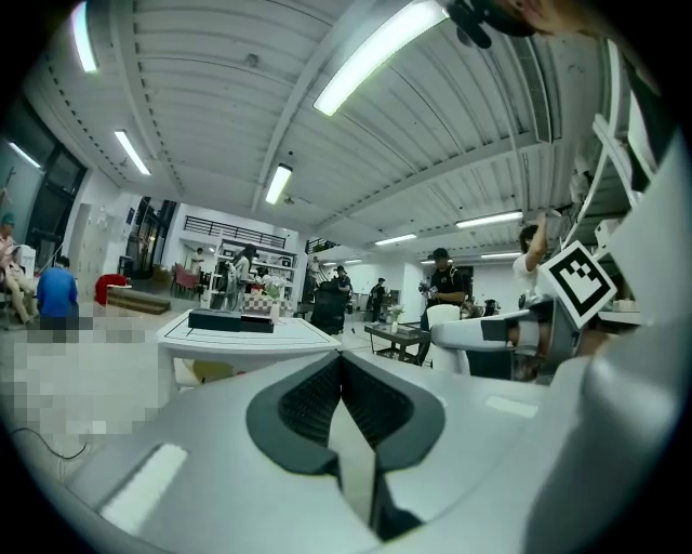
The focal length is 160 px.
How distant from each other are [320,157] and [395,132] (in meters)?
1.114

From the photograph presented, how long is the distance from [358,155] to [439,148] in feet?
3.609

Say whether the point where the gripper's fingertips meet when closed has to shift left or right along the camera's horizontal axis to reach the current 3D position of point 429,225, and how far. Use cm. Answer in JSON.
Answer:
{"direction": "right", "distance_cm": 222.9}

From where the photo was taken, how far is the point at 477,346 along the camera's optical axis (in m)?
0.116

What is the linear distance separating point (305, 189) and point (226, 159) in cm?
155.8

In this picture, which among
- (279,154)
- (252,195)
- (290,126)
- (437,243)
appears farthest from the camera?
(437,243)

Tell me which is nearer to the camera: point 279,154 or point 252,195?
point 279,154

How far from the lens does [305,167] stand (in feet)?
7.703

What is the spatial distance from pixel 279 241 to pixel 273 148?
4424mm

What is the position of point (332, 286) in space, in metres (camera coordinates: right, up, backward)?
(-0.170, -0.204, -2.756)

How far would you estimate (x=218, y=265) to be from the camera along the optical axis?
10.464ft

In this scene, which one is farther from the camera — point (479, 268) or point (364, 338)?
point (479, 268)

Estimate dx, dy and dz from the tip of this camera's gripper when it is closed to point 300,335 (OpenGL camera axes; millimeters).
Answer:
(-231, -272, -704)

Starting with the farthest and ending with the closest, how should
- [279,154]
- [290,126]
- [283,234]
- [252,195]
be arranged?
[283,234] → [252,195] → [279,154] → [290,126]

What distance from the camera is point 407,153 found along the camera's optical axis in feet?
5.971

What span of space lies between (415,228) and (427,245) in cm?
139.5

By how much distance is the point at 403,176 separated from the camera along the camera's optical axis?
231.2 centimetres

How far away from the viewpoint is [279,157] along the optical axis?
211.5cm

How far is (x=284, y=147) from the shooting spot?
6.300 feet

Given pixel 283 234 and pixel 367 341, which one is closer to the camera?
pixel 367 341

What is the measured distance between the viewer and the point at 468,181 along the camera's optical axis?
2.010 m

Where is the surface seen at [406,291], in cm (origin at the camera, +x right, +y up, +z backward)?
(226.3, -62.2, -557.7)

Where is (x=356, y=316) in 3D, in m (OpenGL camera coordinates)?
(0.457, -1.408, -5.306)

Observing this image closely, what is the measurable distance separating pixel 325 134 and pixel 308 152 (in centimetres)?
42.1

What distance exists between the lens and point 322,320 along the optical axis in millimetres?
2600

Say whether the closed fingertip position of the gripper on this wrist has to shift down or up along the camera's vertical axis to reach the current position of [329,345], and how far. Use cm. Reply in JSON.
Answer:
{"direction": "down", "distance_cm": 28.3}

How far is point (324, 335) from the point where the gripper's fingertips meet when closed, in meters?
0.826
